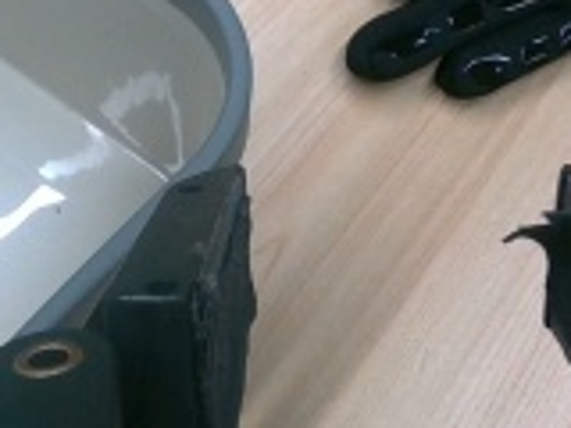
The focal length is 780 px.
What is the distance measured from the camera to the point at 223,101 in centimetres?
17.1

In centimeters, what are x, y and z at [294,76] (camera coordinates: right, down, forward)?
(0.4, -4.7, 26.7)

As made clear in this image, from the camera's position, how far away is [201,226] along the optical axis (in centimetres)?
9.7

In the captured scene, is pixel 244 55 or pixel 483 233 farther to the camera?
pixel 483 233

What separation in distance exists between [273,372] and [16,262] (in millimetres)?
81

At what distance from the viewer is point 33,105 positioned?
250mm

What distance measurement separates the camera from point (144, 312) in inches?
3.15

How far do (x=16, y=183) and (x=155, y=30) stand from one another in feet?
0.261

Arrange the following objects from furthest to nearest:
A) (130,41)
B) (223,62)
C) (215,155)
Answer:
1. (130,41)
2. (223,62)
3. (215,155)

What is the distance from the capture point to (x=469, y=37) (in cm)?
26.1

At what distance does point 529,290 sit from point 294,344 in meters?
0.078

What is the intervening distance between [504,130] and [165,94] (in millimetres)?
122

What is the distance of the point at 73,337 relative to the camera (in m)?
0.080

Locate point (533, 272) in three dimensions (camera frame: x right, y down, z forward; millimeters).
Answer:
(81, 19, 245)

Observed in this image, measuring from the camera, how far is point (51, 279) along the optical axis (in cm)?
22.9

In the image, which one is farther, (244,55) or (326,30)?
(326,30)

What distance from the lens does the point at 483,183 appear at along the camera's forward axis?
0.257 meters

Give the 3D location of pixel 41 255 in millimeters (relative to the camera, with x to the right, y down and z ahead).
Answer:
(-71, 12, 232)

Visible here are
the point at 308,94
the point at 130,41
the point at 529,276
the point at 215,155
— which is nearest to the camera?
the point at 215,155

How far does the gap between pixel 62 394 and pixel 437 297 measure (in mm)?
180

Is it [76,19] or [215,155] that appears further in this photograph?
[76,19]

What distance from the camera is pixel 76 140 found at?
0.810ft

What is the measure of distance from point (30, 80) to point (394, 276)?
130 mm
